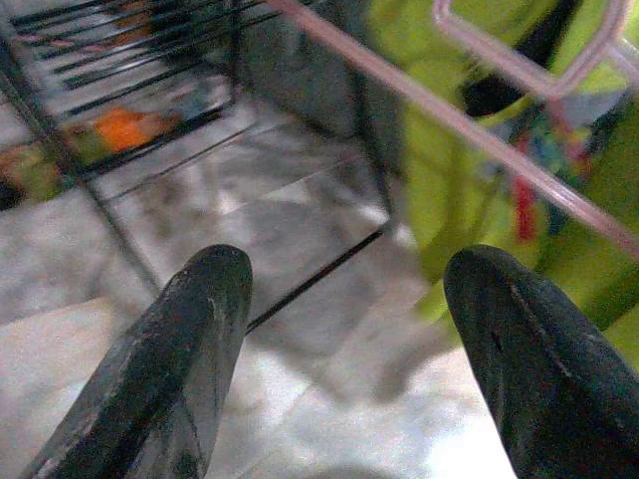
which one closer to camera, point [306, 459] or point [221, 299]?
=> Of point [306, 459] and point [221, 299], the shallower in depth is point [221, 299].
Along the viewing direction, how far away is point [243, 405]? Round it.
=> The distance from the camera to point [243, 405] is 76 centimetres.
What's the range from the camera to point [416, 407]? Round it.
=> Point [416, 407] sits 75 centimetres from the camera.
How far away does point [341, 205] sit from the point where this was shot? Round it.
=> Measured from the camera, point [341, 205] is 109 centimetres away.
